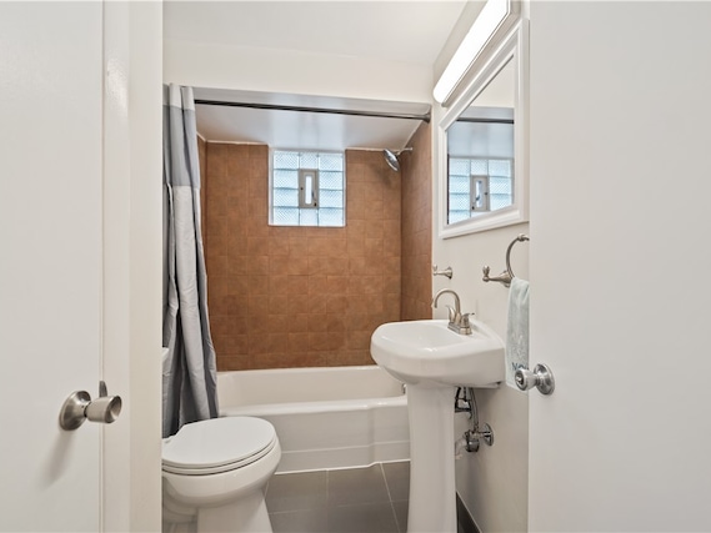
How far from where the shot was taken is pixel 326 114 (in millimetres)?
2197

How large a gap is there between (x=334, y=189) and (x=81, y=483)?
2584mm

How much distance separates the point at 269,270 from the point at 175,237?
3.57 feet

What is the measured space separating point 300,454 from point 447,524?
0.90 meters

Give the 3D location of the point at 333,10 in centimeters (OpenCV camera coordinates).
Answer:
(-10, -116, 161)

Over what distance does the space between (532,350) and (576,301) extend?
0.57 ft

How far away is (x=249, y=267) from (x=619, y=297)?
259 cm

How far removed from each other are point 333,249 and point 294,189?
586mm

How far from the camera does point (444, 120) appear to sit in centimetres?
181

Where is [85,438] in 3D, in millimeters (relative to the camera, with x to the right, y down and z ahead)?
(-427, 274, 577)

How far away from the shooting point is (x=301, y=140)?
2.71 m

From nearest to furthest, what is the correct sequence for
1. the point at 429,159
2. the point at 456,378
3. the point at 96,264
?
the point at 96,264 < the point at 456,378 < the point at 429,159

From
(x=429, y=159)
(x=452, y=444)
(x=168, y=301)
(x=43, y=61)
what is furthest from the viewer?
(x=429, y=159)

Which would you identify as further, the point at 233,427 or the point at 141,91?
the point at 233,427

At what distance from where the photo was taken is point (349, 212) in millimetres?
2896

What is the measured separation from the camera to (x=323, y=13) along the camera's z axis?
5.35 feet

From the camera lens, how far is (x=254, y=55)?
191 cm

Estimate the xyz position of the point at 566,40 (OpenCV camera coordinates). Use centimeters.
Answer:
(36, -39, 59)

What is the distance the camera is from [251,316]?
2784mm

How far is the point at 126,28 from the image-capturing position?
2.31 ft

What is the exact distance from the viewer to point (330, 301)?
9.38 feet

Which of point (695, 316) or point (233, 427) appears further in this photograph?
point (233, 427)
